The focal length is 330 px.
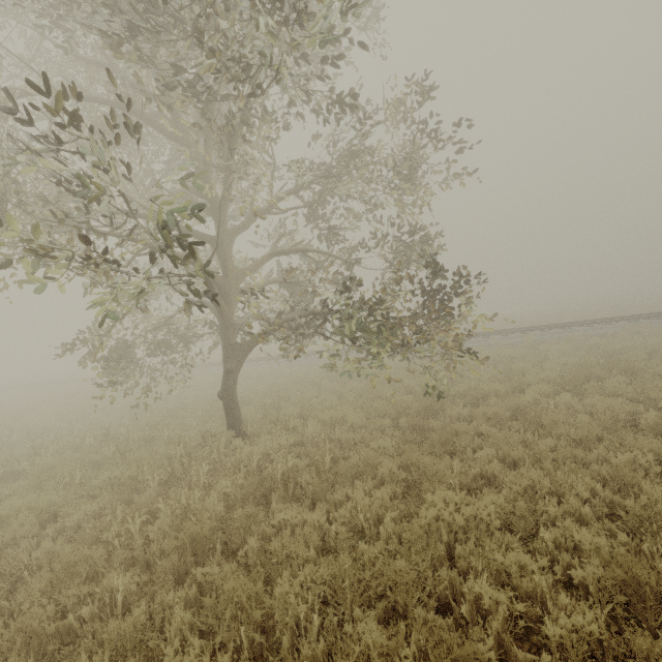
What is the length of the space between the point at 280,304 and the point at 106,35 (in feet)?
16.2

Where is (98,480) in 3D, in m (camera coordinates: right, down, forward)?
(-4.94, 3.18, 7.04)

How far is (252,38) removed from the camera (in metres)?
4.41

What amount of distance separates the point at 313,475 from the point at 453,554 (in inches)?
99.0

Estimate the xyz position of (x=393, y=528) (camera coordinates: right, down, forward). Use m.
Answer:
(0.86, 2.71, 4.55)

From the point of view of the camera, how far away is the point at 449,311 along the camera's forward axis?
297 inches

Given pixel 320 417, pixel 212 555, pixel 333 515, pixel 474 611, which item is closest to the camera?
pixel 474 611

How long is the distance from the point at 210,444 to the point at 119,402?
38.0 ft

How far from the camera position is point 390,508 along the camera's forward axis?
203 inches

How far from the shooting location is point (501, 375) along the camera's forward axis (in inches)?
473

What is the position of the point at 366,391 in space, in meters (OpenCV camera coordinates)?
(1.31, 2.22, 12.16)

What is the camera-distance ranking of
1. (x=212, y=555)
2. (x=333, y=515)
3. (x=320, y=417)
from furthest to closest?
(x=320, y=417) → (x=333, y=515) → (x=212, y=555)

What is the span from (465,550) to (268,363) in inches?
826

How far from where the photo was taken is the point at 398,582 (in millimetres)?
3527

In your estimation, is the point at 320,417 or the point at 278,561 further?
the point at 320,417

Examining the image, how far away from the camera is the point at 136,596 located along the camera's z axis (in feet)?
13.9

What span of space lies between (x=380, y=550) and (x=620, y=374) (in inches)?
378

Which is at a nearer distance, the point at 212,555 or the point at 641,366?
the point at 212,555

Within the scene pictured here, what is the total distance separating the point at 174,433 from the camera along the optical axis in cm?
1055

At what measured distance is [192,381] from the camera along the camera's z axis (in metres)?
21.1

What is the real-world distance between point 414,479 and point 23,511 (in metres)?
7.30

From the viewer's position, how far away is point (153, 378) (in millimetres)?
11672

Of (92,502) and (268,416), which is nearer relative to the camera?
(92,502)
